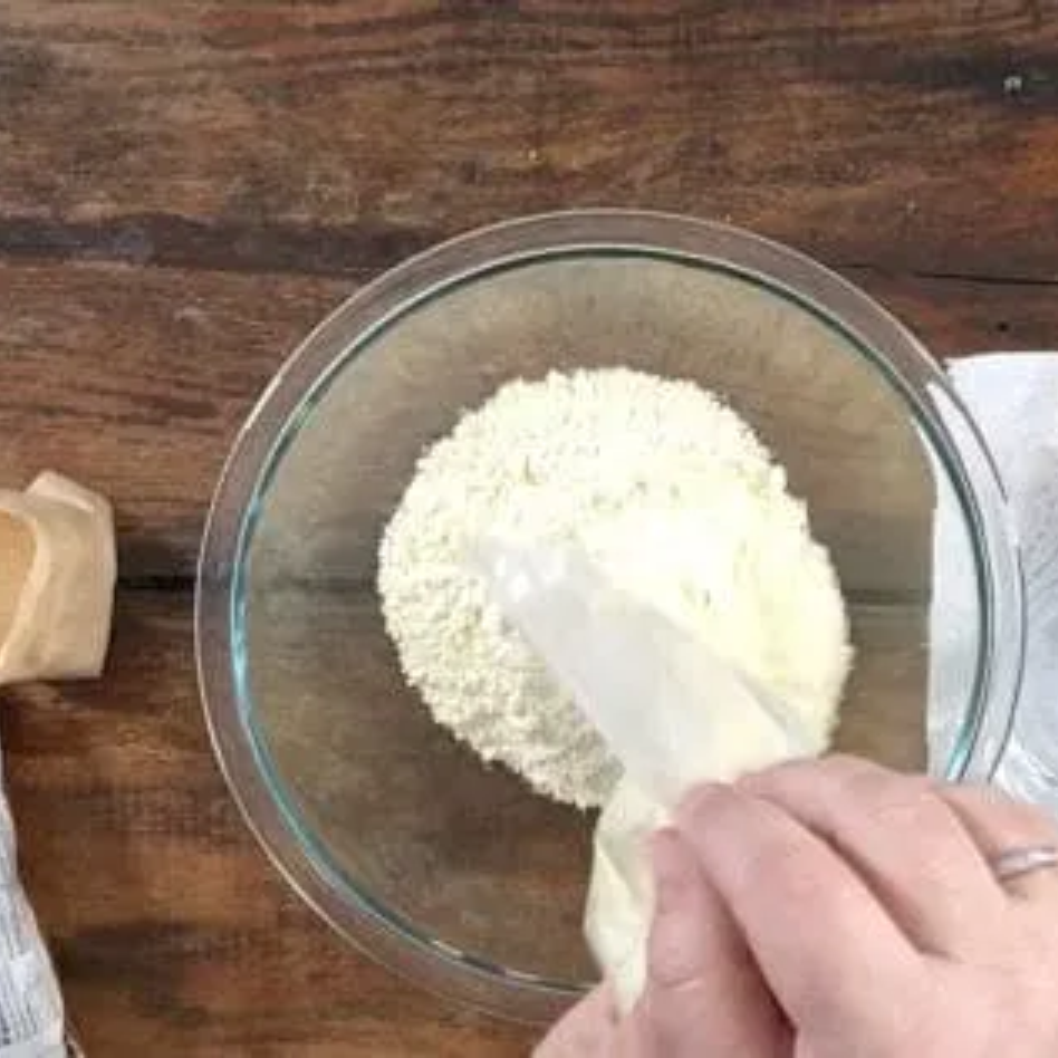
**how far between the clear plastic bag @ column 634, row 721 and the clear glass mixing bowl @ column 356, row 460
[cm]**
Roughly 17.6 centimetres in a straight line.

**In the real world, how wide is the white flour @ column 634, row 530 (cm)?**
Probably around 15.1 centimetres.

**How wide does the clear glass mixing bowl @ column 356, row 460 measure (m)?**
About 0.284 metres, judging by the image.

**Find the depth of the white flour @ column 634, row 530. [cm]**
I'd say 114.6 centimetres.

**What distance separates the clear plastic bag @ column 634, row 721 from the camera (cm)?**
Roughly 108.3 centimetres from the viewpoint.

